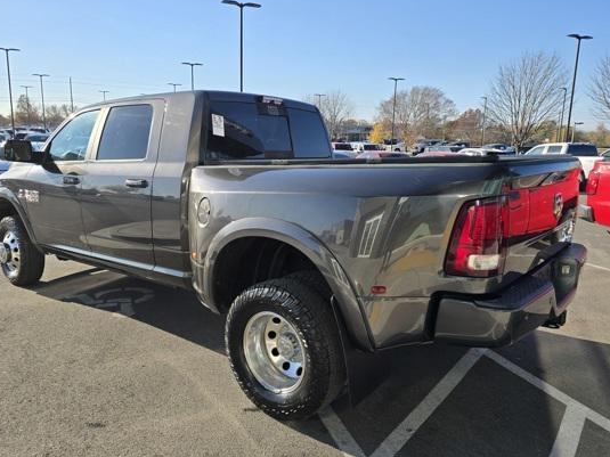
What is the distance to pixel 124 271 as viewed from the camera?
162 inches

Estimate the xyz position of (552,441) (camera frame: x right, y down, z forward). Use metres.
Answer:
(1.38, 1.19, 2.86)

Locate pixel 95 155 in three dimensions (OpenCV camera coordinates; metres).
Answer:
(-1.83, -0.64, 4.24)

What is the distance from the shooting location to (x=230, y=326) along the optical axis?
3130 mm

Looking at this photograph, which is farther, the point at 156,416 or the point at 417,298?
the point at 156,416

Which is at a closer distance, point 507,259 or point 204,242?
point 507,259

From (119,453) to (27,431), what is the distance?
61 cm

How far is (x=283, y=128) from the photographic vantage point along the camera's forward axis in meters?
4.37

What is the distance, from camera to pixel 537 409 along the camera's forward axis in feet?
10.5

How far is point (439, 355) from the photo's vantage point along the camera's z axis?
3.98 meters

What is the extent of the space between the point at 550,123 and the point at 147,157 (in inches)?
1727

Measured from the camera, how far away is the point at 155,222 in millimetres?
3697

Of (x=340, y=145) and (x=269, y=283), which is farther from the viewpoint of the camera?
(x=340, y=145)

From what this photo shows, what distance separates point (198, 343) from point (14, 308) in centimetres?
210

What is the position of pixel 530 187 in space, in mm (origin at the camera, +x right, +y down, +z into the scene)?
(1160, -212, 2613)

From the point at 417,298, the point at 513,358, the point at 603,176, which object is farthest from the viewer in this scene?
the point at 603,176

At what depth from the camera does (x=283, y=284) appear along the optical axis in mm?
2903

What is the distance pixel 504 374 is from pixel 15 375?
350 cm

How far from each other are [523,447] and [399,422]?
67cm

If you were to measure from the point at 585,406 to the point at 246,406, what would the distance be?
2.16 meters

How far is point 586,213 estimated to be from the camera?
7.49m

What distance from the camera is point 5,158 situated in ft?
15.6

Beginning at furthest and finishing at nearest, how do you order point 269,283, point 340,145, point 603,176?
1. point 340,145
2. point 603,176
3. point 269,283
